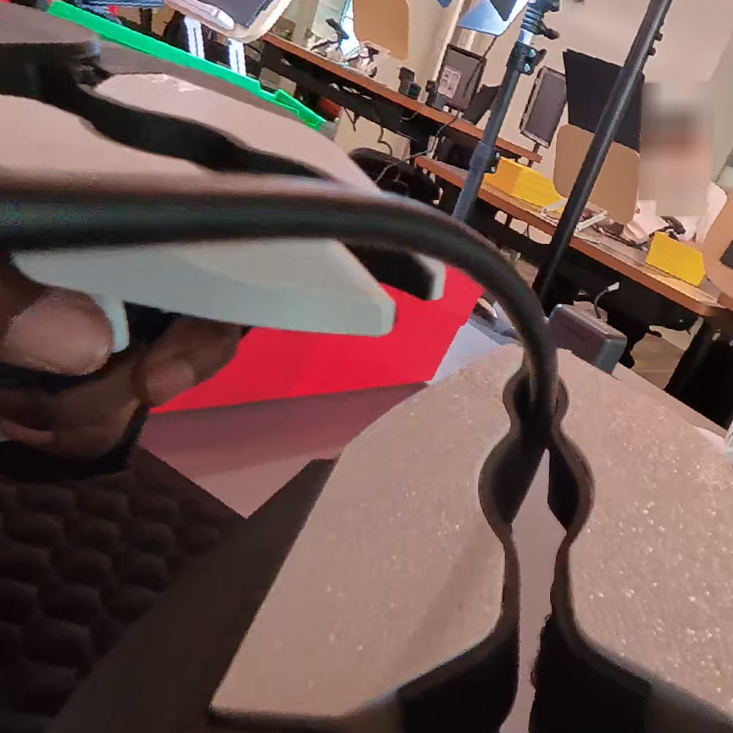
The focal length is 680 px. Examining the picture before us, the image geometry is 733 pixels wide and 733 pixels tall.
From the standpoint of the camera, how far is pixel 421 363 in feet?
1.636

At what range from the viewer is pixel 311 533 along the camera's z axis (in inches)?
3.43

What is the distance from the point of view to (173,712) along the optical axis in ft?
0.226

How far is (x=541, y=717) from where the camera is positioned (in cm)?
24.4

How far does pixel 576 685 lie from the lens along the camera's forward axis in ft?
0.220

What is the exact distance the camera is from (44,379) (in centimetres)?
14.5

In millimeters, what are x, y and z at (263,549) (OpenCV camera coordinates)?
(-11, 22, 86)

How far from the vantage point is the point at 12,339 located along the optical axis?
13.6cm

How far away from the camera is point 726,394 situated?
199.1 centimetres

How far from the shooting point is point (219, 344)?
0.175m
